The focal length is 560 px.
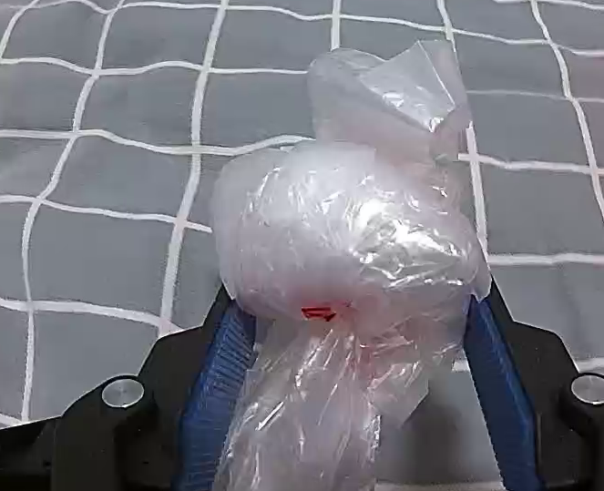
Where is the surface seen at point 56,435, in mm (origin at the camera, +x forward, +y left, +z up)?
(70, 34, -27)

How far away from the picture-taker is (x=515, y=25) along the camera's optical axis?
0.229 metres

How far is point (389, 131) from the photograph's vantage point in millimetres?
98

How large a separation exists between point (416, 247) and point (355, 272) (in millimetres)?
11

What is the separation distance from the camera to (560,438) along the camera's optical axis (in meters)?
0.069

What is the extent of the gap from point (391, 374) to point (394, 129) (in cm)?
4.3

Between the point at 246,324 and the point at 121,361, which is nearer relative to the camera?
the point at 246,324

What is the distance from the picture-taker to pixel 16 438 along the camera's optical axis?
3.02 inches

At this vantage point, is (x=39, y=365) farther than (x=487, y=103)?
No

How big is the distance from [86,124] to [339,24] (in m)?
0.112

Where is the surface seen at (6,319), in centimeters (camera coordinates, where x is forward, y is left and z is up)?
(15.4, 9.0, -2.5)

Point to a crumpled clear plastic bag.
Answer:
[352, 250]

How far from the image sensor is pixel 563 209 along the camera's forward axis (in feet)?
0.591

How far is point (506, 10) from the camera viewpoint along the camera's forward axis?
0.772 ft

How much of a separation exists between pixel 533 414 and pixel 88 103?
0.612 ft

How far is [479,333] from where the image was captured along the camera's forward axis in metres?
0.094

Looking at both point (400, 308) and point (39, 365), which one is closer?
point (400, 308)

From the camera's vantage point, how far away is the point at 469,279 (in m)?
0.094
